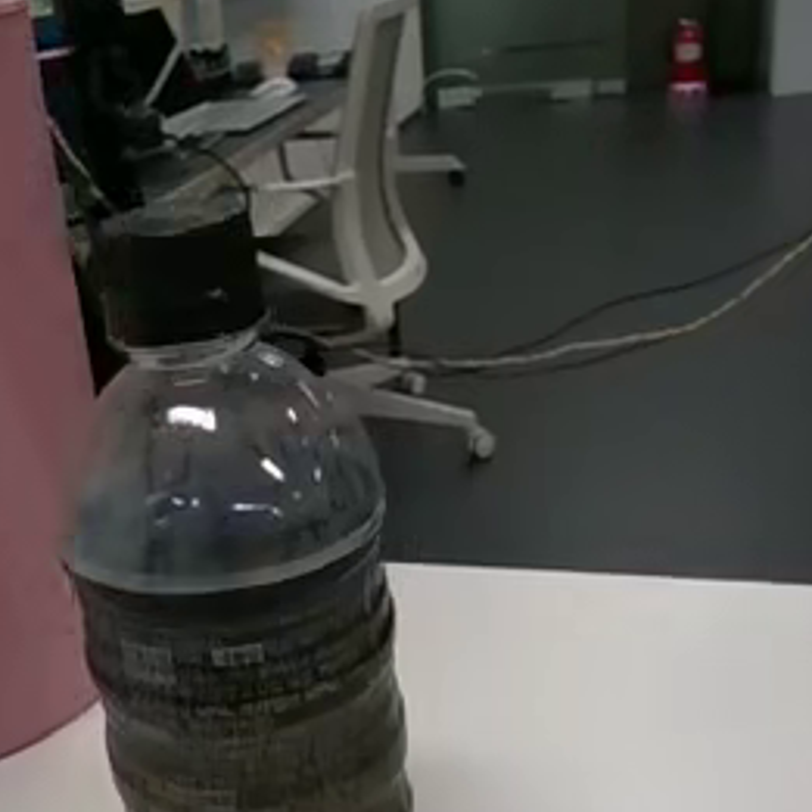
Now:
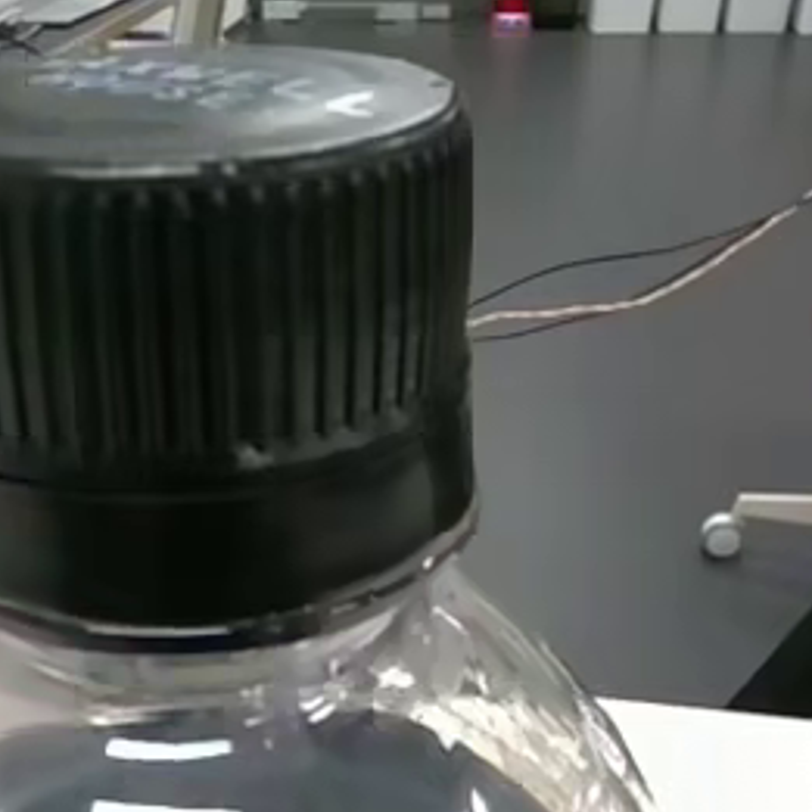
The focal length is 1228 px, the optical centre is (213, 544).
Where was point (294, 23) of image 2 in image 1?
[469, 109]
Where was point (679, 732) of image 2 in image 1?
[631, 586]
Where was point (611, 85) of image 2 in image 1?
[792, 145]
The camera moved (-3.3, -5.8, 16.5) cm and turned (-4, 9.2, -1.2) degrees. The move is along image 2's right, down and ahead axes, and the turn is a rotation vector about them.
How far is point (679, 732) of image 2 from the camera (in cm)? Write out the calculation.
Same point in image 1: (631, 586)
Lens distortion: small
With the camera's turn undone = (631, 586) rotated by (4, -9.2, 1.2) degrees = (421, 506)
Shift in x = 421 − 679 = -258 px
Pixels from centre = 421 − 213 = 208 px
Depth = (focal length × move right − pixels from centre × move ahead) ÷ shift = (1228 × (-3.3) − 208 × 16.5) ÷ (-258) = (-4052.4 − 3432) ÷ (-258) = -7484.4 ÷ (-258) = 29.0 cm
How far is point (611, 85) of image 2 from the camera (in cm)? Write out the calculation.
Same point in image 1: (792, 145)
Lens distortion: too large to triangulate
Depth ≈ 474.1 cm
